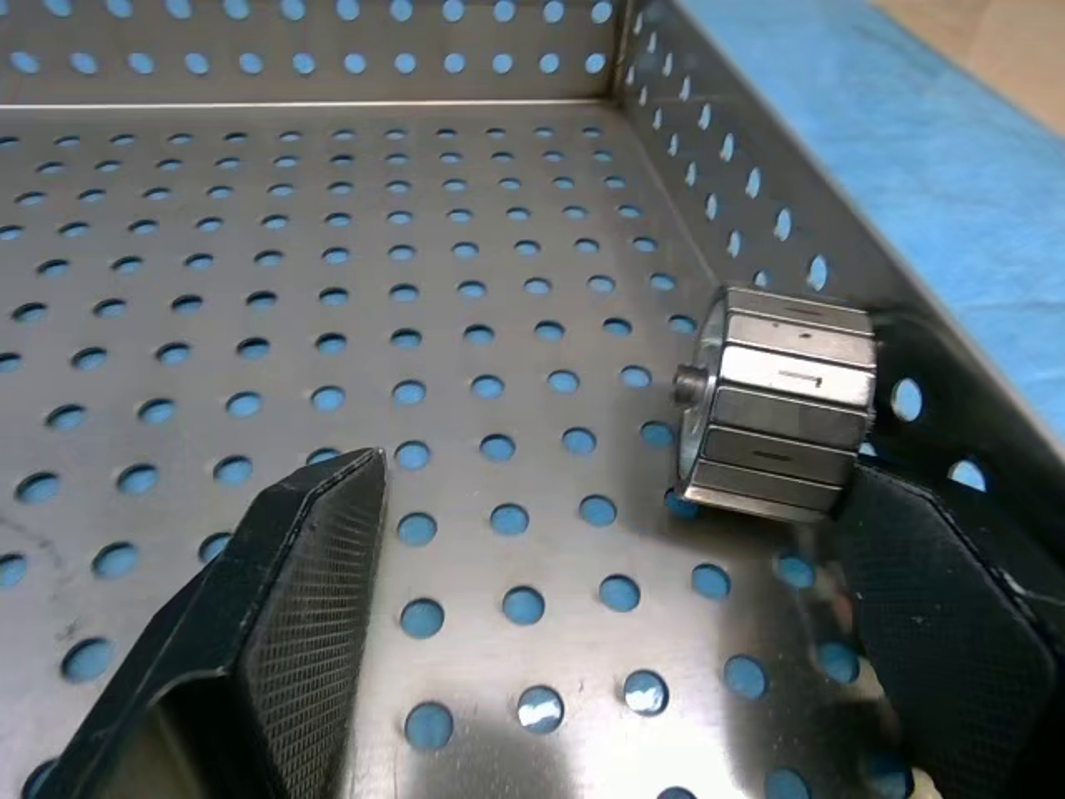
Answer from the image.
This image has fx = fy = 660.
Question: Grasp planning: width of the faceted metal roller?
A) 2.8 cm
B) 0.8 cm
C) 5.1 cm
D) 1.5 cm
Answer: A

